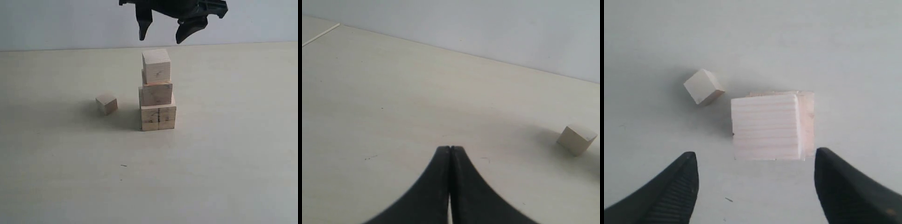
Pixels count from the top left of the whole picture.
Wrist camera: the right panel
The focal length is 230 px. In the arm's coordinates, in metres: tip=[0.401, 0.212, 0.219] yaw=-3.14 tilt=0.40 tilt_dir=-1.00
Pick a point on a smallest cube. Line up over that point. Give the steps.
Smallest cube: at (704, 86)
Going straight down, the gripper lands at: (770, 145)
Offset right in the picture ~ -0.121 m
Offset up in the picture ~ 0.053 m
Picture right, in the arm's axes = (cos(yaw), sin(yaw)) = (cos(-3.14), sin(-3.14)) = (-1.000, -0.002)
Picture up, in the arm's axes = (-sin(yaw), cos(yaw)) = (0.002, -1.000)
Move = offset right * picture right + offset up * picture up = -0.121 * (-1.000, -0.002) + 0.053 * (0.002, -1.000) = (0.121, -0.053) m
New position = tip + move = (0.401, 0.212) + (0.121, -0.053) = (0.522, 0.159) m
Distance to move = sqrt(0.121**2 + (-0.053)**2) = 0.132 m
Lined up before moving (within 0.02 m)? 0.132 >= 0.02, so no
